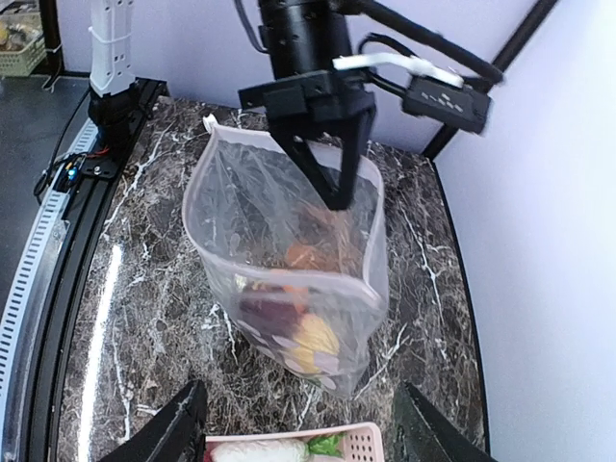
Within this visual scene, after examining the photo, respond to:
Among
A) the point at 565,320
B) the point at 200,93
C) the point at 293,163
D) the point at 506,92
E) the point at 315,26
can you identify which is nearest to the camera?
the point at 315,26

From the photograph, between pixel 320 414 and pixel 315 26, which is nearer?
pixel 315 26

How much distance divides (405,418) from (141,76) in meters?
0.842

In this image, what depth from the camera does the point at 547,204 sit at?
492 mm

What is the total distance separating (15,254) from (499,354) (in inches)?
34.75

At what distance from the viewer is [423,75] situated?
16.6 centimetres

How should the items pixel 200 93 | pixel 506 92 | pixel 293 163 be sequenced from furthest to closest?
pixel 200 93, pixel 506 92, pixel 293 163

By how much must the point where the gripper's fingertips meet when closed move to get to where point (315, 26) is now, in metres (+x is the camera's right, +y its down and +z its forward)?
(0.009, -0.174, 0.077)

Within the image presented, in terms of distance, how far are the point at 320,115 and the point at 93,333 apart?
42.4cm

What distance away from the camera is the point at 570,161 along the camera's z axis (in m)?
0.446

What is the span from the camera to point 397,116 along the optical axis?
78.2 centimetres

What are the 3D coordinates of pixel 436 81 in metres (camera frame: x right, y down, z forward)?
(0.079, -0.086, 0.165)

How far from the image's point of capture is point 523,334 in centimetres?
49.6

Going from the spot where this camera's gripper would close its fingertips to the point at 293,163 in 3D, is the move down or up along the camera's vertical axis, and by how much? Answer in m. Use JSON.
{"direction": "up", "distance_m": 0.104}

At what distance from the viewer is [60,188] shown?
1.558ft

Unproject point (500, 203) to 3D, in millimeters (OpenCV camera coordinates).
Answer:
(429, -59, 610)

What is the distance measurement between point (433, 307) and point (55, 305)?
0.651 meters

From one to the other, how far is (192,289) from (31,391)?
0.294 metres

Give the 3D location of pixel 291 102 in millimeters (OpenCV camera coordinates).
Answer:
(-4, -71, 172)

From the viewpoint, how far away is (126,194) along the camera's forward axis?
512mm

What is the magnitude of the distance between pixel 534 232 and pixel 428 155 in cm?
41.9

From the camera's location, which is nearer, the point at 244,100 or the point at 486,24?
the point at 244,100

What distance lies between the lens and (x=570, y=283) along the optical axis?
1.380ft

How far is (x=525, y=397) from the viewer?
0.448 meters

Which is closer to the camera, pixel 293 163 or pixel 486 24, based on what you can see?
pixel 293 163

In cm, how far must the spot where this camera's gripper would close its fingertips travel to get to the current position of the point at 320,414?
40.1

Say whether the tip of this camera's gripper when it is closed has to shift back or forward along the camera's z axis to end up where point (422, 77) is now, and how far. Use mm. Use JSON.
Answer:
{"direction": "forward", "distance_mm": 74}
